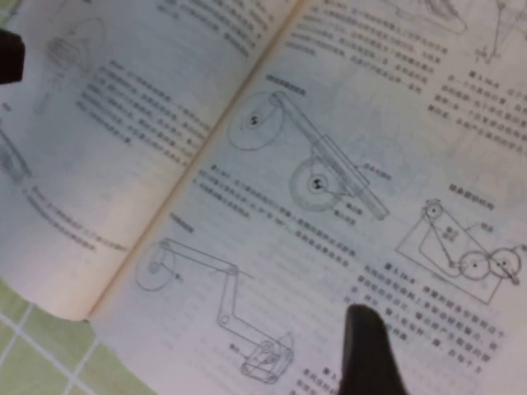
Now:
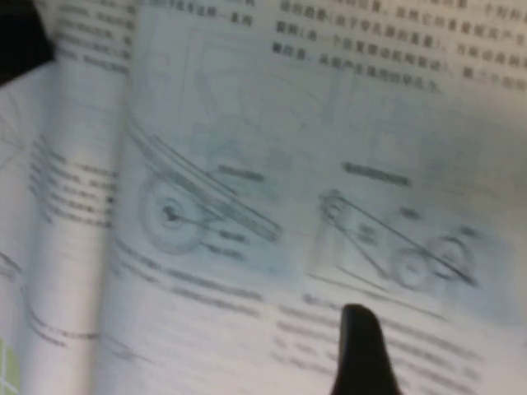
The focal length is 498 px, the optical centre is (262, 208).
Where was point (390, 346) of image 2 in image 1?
[447, 318]
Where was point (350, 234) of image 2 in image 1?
[437, 230]
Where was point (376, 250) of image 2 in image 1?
[452, 248]
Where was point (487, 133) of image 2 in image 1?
out of view
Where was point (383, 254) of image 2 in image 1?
[456, 251]
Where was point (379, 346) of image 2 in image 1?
on the gripper
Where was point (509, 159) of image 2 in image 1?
out of view
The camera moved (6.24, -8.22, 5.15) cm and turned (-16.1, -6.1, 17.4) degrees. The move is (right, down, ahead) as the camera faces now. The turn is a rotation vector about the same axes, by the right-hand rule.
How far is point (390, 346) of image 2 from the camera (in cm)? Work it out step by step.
Same point in image 1: (447, 318)
Lens distortion: small
Without the rotation = (447, 318) rotated by (16.1, 6.1, -17.4) degrees = (513, 109)
Shift in y = 109 − 346 = -237 px
Pixels from centre = 109 − 208 = -99 px
Depth = (focal length × move down − pixels from centre × move ahead) / shift = (498 × (-8.22) − (-99) × 5.15) / (-237) = (-4093.56 − (-509.85)) / (-237) = -3583.71 / (-237) = 15.1 cm
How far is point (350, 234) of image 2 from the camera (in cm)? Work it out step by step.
Same point in image 1: (437, 230)
Lens distortion: small
Without the rotation = (437, 230) rotated by (16.1, 6.1, -17.4) degrees = (484, 20)
Shift in y = 20 − 234 = -214 px
Pixels from centre = 20 − 208 = -188 px
Depth = (focal length × move down − pixels from centre × move ahead) / shift = (498 × (-8.22) − (-188) × 5.15) / (-214) = (-4093.56 − (-968.2)) / (-214) = -3125.36 / (-214) = 14.6 cm
